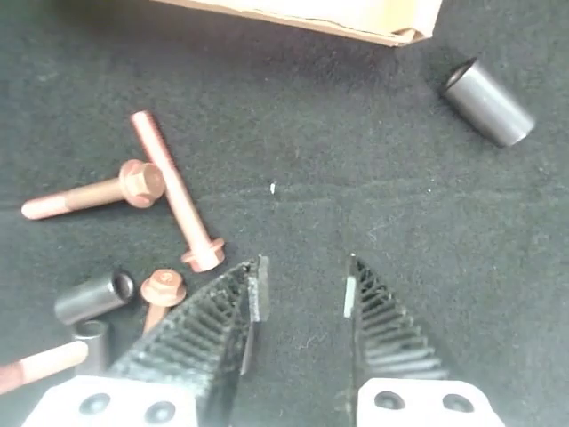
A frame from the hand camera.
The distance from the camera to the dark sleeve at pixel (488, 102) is 0.162 metres.
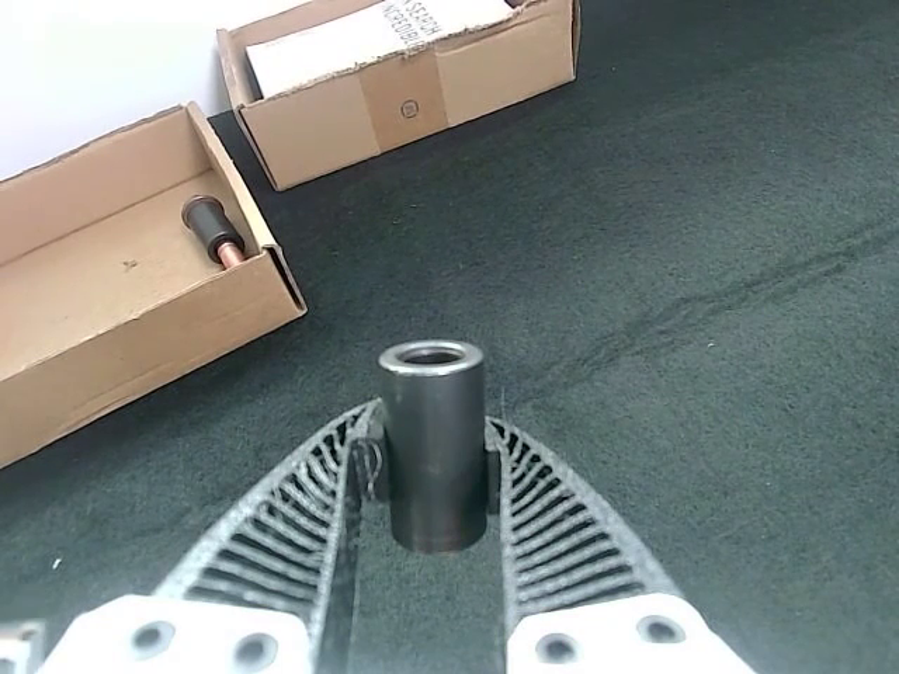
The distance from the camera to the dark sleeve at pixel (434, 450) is 0.119 metres.
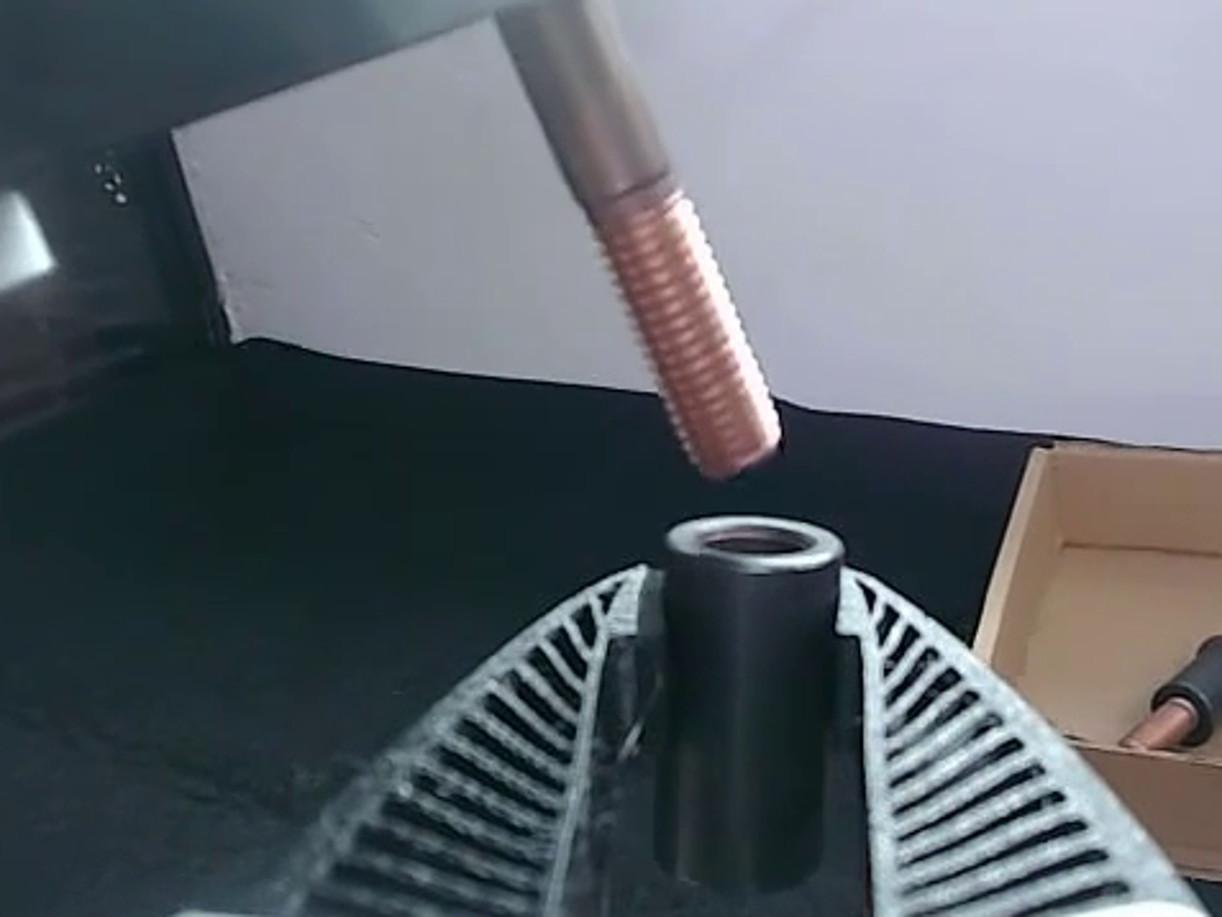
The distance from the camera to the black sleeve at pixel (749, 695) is 0.124 metres.
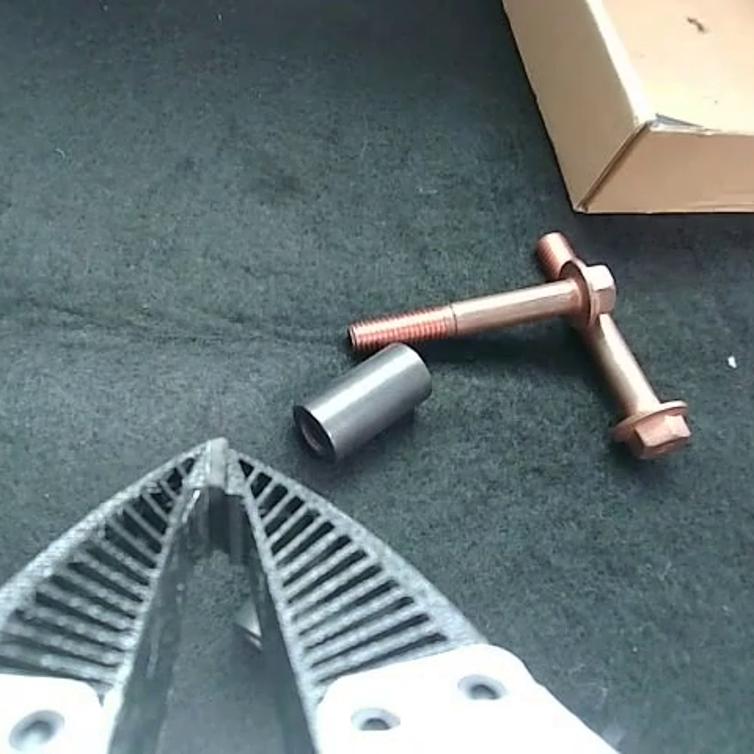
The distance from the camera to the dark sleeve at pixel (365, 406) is 0.176 metres.
